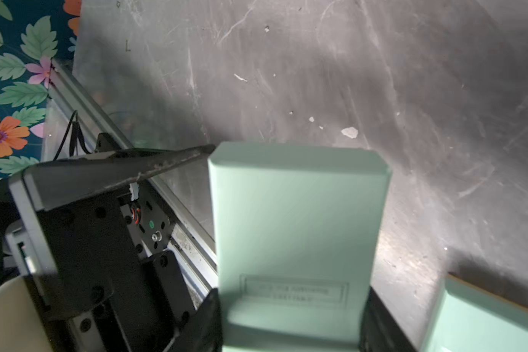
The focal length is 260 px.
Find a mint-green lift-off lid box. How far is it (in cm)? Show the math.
Pixel: (298, 200)
Endpoints: (217, 254), (372, 265)
Size in the image = √((372 − 217)² + (265 − 254)²) = 155 px
Actual size ≈ 5.1 cm
Distance = focal length × actual size / size in the image = 260 × 5.1 / 155 = 8.6 cm
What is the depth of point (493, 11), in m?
0.157
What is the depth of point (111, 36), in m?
0.381
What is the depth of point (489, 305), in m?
0.154
